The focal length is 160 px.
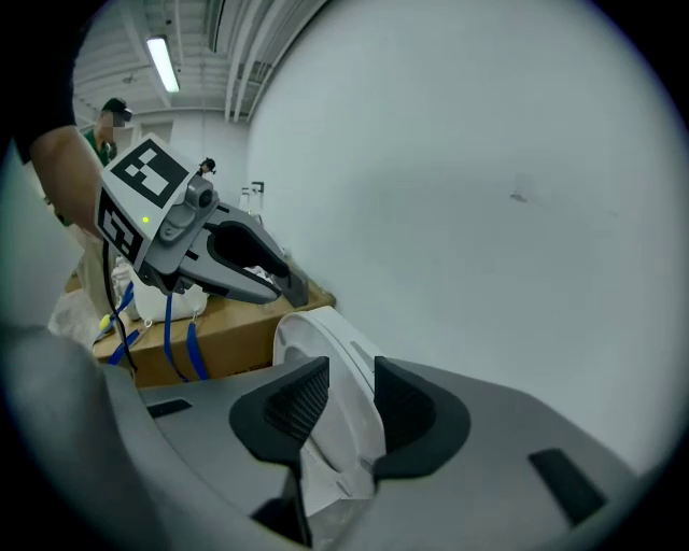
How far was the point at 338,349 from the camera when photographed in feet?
0.616

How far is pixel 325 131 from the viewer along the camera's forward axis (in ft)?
1.645

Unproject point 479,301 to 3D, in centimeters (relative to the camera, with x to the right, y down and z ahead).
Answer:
(22.5, 4.3, 23.4)

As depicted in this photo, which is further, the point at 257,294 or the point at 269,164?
the point at 269,164

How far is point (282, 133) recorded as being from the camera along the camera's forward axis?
2.835ft

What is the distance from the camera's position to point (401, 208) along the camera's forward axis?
13.18 inches

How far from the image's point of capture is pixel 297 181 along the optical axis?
72.9 cm

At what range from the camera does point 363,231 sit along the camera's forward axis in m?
0.437

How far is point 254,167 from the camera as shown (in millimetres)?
1667

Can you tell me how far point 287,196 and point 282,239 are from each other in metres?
0.275

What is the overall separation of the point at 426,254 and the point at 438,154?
0.200 metres

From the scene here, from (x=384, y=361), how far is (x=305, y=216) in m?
0.723

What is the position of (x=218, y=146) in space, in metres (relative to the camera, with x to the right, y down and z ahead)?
(-2.422, -2.427, 2.071)

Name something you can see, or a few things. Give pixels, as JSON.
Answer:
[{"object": "seat", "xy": [323, 345]}]

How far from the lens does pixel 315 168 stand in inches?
22.99

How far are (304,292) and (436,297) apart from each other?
38.9 cm

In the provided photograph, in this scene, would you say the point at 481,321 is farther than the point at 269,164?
No

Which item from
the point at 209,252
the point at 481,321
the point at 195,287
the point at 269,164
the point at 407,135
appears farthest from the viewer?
the point at 269,164
